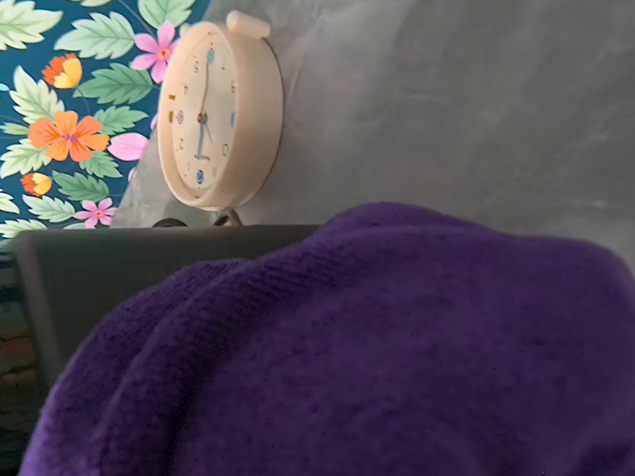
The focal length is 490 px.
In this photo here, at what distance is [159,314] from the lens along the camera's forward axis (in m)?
0.07

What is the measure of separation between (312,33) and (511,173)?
16.3 cm

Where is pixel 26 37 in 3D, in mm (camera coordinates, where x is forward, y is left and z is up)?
(388, 247, 161)

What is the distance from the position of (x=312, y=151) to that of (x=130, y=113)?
270 millimetres

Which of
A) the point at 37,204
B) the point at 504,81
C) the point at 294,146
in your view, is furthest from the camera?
the point at 37,204

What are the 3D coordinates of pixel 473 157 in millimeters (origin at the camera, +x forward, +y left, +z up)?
(256, -69, 34)

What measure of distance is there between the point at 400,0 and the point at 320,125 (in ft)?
0.25

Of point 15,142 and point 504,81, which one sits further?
point 15,142

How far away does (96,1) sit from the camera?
39.3cm

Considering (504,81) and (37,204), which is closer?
(504,81)

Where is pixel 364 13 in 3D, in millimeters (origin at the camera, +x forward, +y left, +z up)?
(308, -23, 119)

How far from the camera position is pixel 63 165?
52.2 cm

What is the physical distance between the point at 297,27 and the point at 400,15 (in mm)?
84

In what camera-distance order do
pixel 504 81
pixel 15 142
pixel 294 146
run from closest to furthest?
1. pixel 504 81
2. pixel 294 146
3. pixel 15 142

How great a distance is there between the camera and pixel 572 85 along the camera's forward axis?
0.747 ft

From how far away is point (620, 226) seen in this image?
0.21 m

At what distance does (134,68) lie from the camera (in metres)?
0.46

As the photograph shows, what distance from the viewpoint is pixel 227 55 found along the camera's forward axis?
355mm

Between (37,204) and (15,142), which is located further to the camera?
(37,204)

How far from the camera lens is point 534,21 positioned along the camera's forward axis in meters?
0.24

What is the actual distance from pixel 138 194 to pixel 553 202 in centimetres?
44.9

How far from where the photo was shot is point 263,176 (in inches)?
14.20
